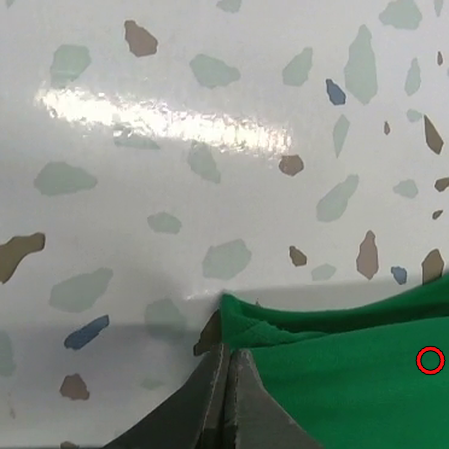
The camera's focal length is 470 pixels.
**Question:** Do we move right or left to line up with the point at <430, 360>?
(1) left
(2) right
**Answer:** 2

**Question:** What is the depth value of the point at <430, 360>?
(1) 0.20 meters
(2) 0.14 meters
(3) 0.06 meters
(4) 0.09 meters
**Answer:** 1

